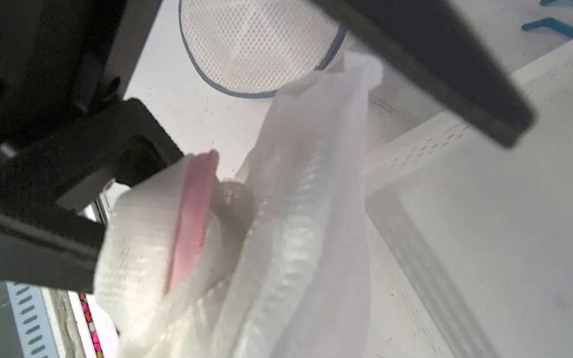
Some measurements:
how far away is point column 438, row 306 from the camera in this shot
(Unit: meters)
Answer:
0.377m
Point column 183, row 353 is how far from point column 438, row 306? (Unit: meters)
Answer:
0.354m
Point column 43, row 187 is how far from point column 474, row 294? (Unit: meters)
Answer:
0.386m
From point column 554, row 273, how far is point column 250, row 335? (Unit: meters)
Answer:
0.397m
